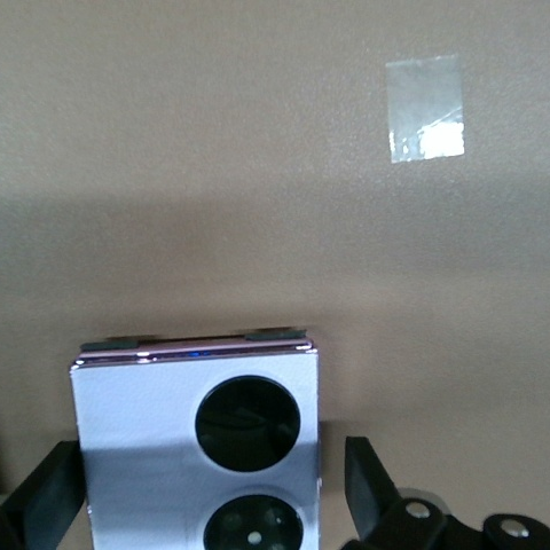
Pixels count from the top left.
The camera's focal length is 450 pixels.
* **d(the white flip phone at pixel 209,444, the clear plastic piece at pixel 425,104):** 13cm
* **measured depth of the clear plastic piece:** 14cm
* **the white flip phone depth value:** 14cm
